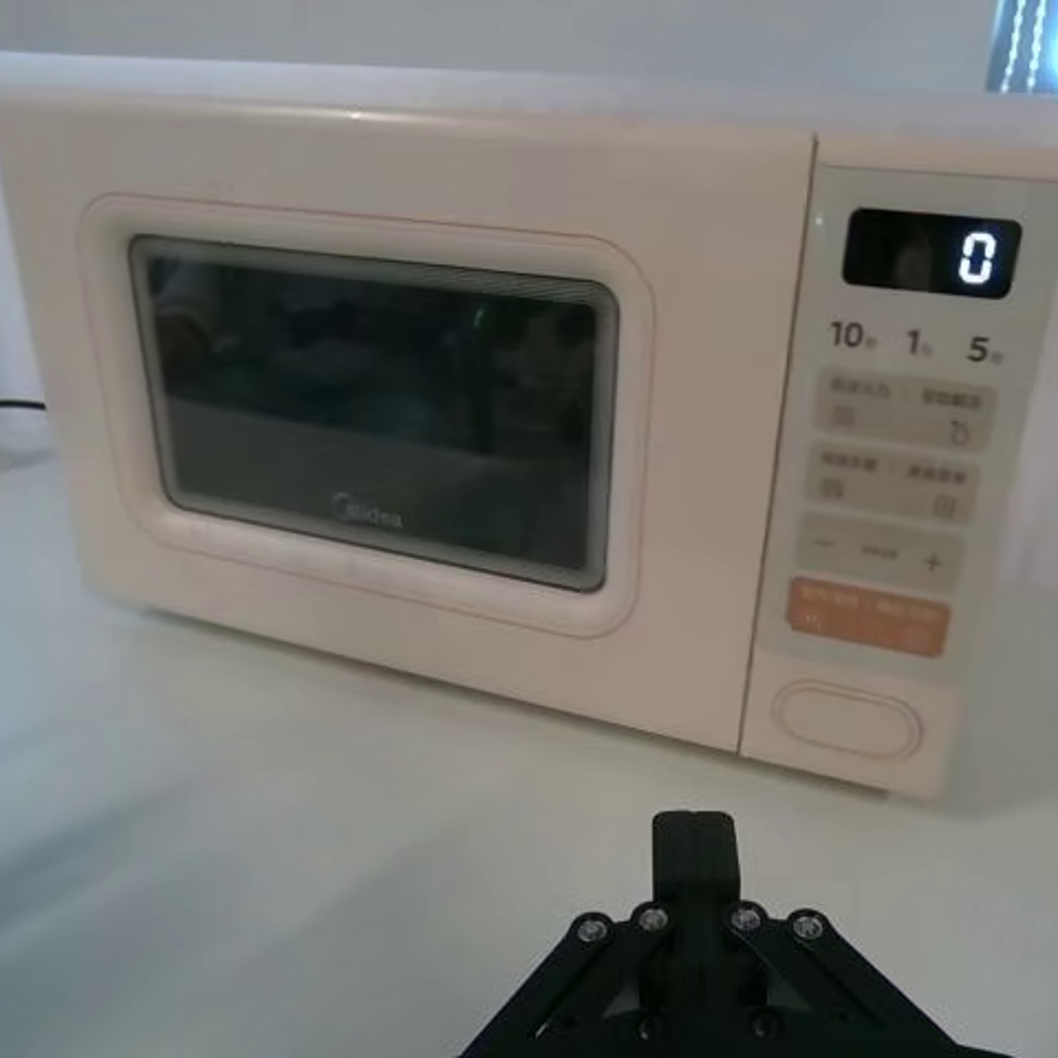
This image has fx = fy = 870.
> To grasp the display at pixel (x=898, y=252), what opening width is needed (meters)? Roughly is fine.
Around 0.02 meters, I'd say.
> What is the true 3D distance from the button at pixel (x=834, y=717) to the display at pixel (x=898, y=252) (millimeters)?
approx 174 millimeters
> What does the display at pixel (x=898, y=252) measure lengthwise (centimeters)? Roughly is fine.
It measures roughly 5 centimeters.
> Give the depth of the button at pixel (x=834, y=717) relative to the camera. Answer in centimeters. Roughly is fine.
34 centimeters.
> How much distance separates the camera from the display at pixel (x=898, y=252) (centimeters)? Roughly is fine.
About 27 centimeters from the camera.
